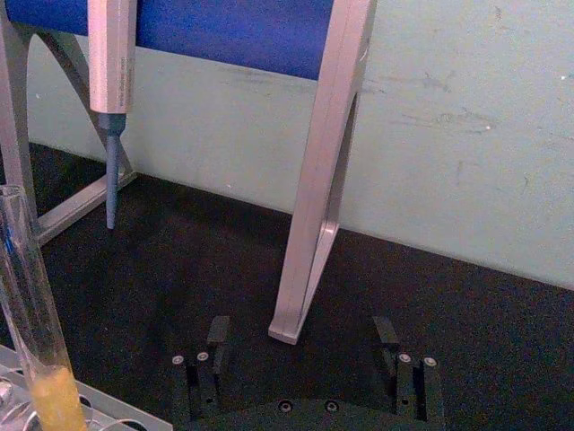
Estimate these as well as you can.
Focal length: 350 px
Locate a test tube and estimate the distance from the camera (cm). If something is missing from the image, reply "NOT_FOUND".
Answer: 27,306, 14.4 centimetres
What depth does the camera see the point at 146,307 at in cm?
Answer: around 31.9 centimetres
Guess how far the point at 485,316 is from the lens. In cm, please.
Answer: around 34.5 centimetres
